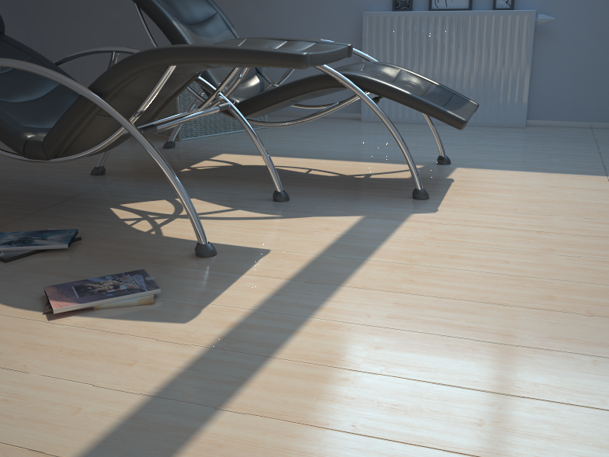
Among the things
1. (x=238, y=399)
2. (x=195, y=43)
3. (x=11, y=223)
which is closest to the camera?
(x=238, y=399)

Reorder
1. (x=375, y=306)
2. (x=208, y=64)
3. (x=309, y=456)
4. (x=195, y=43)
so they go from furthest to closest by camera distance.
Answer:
(x=195, y=43) > (x=208, y=64) > (x=375, y=306) > (x=309, y=456)

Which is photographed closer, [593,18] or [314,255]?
[314,255]

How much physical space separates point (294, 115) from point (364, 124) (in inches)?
27.0

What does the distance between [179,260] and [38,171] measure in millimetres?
1737

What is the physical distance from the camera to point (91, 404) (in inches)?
59.6

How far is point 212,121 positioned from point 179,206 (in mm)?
1791

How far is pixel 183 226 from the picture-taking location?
9.07ft

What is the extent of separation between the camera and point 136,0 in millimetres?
3334

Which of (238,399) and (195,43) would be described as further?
(195,43)

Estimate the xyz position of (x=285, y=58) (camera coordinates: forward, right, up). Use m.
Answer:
(2.21, -0.06, 0.54)

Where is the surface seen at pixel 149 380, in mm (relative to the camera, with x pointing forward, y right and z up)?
(1609, -364, -357)

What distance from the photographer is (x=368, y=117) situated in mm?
5235

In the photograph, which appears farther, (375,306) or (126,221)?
(126,221)

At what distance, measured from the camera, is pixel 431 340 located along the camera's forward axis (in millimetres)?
1792

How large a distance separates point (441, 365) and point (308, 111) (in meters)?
4.05

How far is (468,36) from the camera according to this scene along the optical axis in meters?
4.84

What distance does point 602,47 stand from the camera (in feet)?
15.4

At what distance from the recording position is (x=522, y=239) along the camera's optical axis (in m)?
2.56

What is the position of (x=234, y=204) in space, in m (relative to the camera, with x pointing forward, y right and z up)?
(3.06, -0.31, 0.11)

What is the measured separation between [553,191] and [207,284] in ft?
6.04

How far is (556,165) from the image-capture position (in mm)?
3738

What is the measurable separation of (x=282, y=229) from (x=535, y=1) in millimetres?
3066
